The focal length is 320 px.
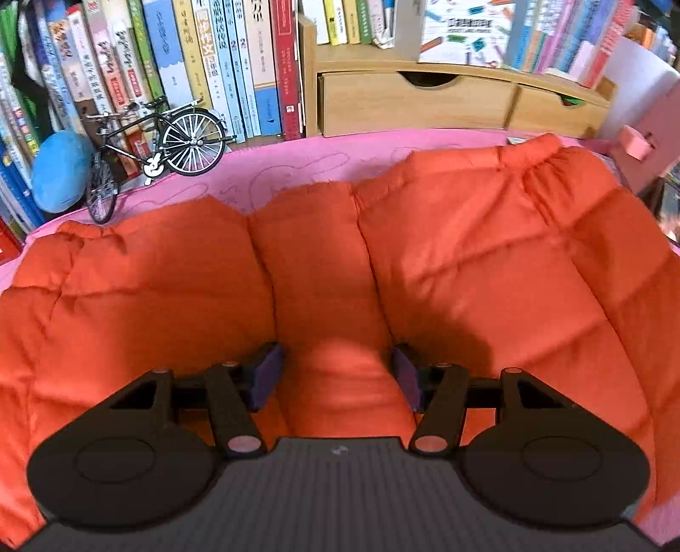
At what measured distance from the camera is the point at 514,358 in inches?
4.89

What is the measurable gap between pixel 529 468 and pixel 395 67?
31.0 cm

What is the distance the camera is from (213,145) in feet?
0.901

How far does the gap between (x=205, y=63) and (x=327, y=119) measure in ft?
0.436

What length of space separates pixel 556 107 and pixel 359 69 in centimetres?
28.0

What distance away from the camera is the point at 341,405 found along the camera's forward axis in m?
0.116

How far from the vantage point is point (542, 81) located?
11.12 inches

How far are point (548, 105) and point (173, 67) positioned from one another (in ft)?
1.440

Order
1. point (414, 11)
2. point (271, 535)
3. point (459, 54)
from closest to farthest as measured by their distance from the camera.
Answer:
point (271, 535)
point (414, 11)
point (459, 54)

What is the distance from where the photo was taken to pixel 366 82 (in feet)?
0.826

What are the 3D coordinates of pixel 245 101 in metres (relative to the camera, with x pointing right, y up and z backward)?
(-0.093, 0.171, -0.273)

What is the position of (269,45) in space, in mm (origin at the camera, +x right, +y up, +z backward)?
(-63, 207, -228)

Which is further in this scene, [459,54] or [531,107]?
[531,107]

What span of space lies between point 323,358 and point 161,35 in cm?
30.7

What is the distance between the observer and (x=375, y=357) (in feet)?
0.411

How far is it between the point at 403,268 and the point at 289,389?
7.9cm

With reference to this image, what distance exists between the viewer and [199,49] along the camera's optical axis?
21.9cm

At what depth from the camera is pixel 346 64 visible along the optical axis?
0.791 feet

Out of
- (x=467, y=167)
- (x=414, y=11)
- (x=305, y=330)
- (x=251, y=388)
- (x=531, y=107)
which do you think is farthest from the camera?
(x=531, y=107)

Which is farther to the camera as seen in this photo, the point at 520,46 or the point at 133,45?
the point at 520,46

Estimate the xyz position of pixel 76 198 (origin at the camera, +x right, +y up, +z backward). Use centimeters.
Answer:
(-24.2, 7.0, -21.1)

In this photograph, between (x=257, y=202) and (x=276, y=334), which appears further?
(x=257, y=202)

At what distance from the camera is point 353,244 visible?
0.169 m
